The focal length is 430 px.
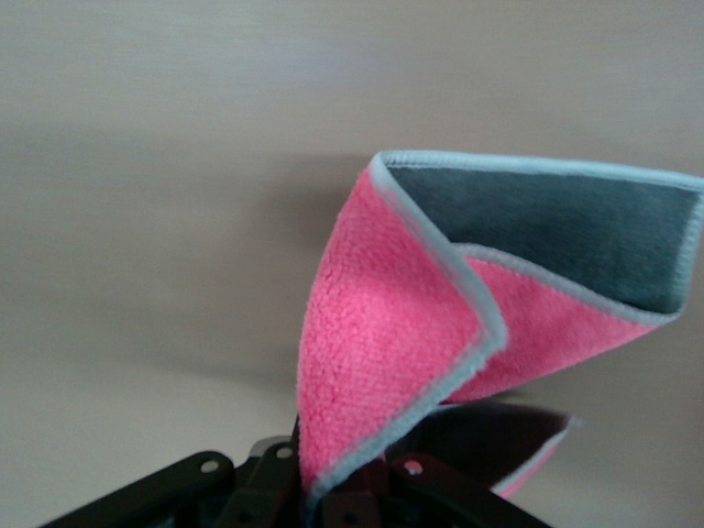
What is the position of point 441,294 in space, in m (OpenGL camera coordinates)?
(0.027, -0.009, -0.132)

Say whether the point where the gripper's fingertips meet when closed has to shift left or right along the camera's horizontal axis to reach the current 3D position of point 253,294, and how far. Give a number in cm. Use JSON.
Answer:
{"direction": "left", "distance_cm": 3.8}

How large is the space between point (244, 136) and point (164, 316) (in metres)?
0.099

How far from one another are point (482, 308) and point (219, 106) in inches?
5.35

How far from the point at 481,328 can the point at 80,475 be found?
10.06 inches

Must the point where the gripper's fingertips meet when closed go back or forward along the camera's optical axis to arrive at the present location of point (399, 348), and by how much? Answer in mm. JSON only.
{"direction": "back", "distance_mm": 38}

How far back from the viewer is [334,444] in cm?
11.3

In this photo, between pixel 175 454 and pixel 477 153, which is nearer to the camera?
pixel 477 153

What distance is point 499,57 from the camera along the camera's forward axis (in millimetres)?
170

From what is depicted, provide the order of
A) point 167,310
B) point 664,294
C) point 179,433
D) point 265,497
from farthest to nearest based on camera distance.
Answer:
1. point 179,433
2. point 167,310
3. point 664,294
4. point 265,497

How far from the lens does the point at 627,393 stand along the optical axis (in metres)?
0.216

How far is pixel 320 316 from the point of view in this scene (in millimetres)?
134

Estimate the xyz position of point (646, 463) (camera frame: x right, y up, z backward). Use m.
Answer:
(0.158, -0.107, -0.229)

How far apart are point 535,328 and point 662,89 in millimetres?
110

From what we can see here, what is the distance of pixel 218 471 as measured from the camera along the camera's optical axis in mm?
108

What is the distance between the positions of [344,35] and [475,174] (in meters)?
0.077

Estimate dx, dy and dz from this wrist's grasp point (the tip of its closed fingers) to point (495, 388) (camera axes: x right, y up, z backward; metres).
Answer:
(0.074, 0.005, -0.026)

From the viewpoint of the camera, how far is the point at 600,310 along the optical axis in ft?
0.555

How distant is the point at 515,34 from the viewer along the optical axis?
0.167 metres

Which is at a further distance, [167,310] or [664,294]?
[167,310]

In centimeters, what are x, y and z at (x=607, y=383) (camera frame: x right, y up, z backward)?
(12.8, -6.0, -21.4)

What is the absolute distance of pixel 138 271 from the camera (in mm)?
206

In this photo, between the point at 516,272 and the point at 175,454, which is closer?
the point at 516,272

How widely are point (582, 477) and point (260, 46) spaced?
0.890 feet

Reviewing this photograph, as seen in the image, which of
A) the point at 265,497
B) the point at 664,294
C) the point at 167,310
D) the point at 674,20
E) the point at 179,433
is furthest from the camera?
the point at 179,433

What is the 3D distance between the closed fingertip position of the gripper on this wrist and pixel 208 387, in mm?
91

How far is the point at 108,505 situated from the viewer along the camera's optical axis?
0.311 ft
